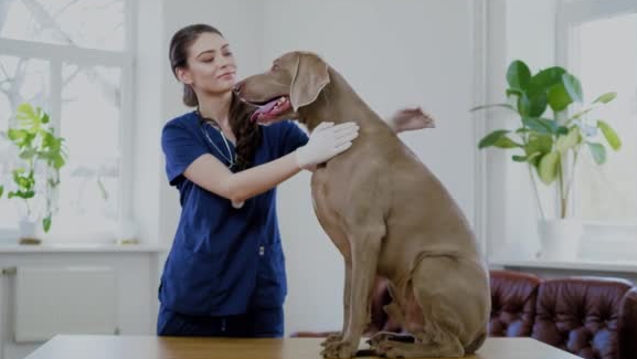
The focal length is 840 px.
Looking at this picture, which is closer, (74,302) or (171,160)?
(171,160)

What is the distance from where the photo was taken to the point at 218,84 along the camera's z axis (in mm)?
2209

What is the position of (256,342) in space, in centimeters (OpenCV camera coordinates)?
(-14, 38, 193)

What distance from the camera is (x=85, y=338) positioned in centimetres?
198

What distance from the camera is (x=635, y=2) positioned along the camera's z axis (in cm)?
368

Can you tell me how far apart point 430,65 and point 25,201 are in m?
2.32

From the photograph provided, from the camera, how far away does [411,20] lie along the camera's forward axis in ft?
13.8

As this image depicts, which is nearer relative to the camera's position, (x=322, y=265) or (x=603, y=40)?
(x=603, y=40)

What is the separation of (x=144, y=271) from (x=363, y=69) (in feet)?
5.61

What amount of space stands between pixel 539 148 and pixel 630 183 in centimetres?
44

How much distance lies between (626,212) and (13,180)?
315 cm

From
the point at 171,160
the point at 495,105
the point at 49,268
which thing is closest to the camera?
the point at 171,160

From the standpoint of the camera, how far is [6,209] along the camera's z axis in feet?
15.4

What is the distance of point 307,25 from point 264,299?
9.82 feet

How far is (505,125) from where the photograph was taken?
151 inches

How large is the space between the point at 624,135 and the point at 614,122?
0.08 meters

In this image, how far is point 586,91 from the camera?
3897mm

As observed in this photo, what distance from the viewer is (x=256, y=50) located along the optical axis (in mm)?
5226

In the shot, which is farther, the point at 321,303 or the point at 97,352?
the point at 321,303

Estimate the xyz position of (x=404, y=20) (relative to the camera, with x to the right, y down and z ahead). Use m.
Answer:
(0.44, -0.81, 4.26)

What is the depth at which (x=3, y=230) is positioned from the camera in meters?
4.68

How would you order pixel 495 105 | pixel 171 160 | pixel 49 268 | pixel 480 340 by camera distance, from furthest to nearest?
1. pixel 49 268
2. pixel 495 105
3. pixel 171 160
4. pixel 480 340

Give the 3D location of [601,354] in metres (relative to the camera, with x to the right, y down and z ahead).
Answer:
(0.98, 0.61, 2.91)
